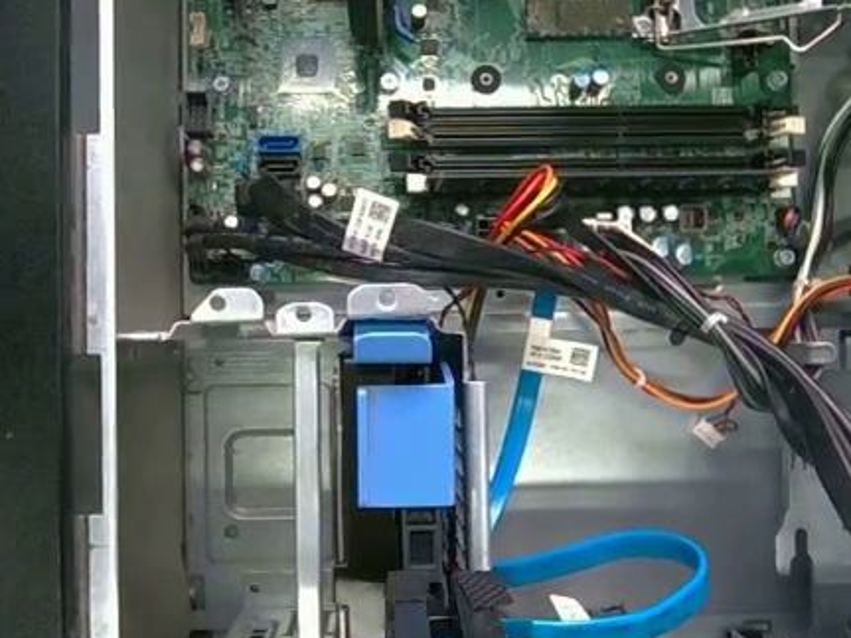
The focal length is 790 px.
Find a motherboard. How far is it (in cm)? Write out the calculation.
Position in the image: (437, 10)
Edge pixels: (185, 42), (791, 52)
Size in the image = sqrt((791 - 185)^2 + (52 - 42)^2) = 606 px
Real size: about 24.2 cm
Distance from the camera = focal length * real size / size in the image = 790 * 24.2 / 606 = 31.5 cm
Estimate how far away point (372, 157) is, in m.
0.311
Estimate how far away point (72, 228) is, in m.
0.155
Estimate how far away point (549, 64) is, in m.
0.314
